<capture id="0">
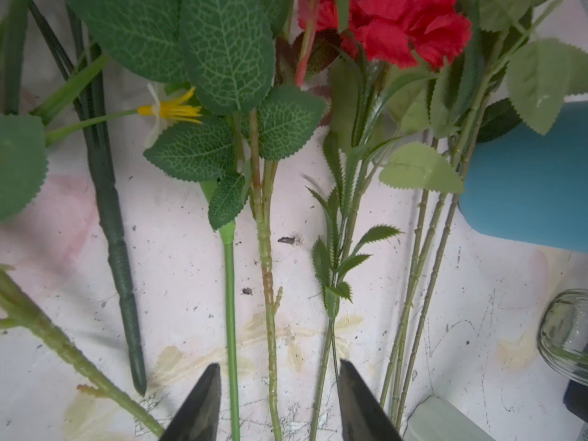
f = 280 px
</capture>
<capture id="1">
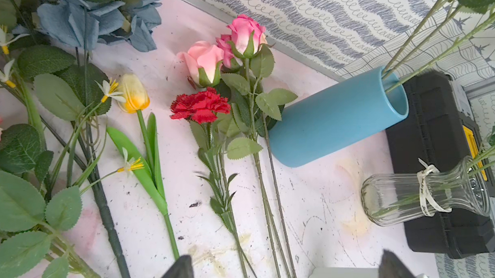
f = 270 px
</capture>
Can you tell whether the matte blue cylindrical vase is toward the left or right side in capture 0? right
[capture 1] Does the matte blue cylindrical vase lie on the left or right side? right
